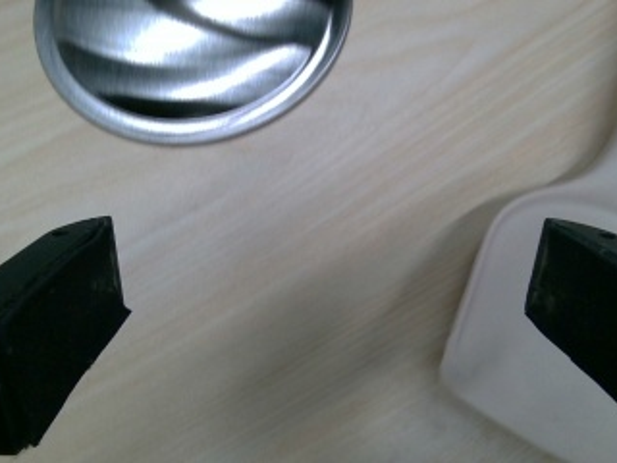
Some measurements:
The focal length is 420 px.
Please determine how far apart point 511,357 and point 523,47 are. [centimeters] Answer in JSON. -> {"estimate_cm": 14.3}
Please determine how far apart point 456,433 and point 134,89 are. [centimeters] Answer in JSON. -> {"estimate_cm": 20.2}
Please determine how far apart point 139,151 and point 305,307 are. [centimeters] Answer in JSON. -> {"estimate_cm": 10.2}
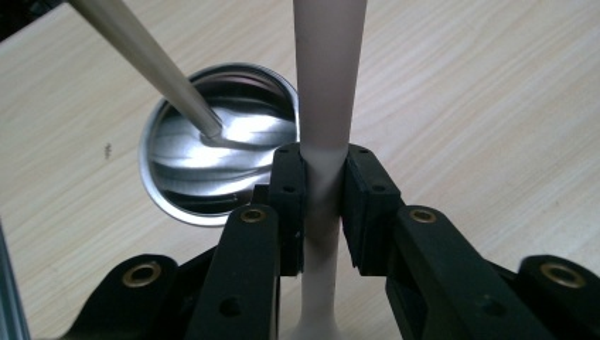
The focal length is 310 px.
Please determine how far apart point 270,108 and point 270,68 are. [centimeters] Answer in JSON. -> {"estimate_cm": 4.3}
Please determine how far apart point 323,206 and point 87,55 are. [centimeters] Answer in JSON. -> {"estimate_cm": 34.8}
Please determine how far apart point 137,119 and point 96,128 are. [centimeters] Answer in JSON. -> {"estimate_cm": 4.2}
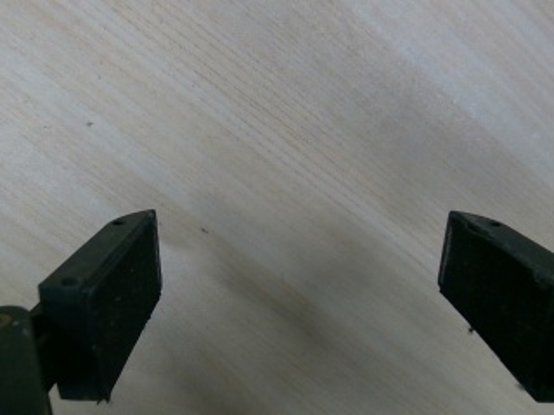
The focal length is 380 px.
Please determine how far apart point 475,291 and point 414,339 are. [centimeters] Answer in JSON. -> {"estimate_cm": 5.9}
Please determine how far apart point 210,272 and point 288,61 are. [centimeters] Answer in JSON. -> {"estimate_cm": 7.2}
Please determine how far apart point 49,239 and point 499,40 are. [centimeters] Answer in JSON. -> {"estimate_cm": 15.6}
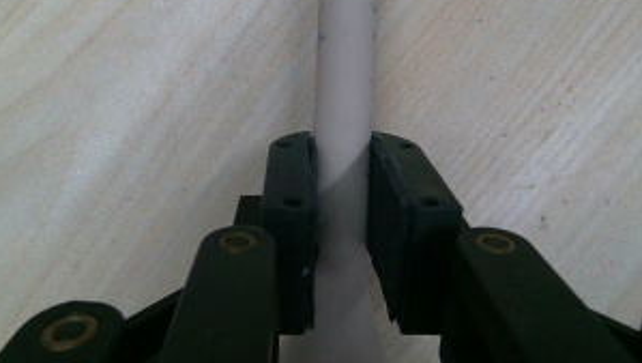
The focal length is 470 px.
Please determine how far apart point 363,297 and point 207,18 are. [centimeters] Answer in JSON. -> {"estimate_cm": 8.0}
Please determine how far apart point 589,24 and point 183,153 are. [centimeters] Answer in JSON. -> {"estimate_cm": 10.9}
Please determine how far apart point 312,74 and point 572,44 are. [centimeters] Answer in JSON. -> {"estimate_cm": 6.6}
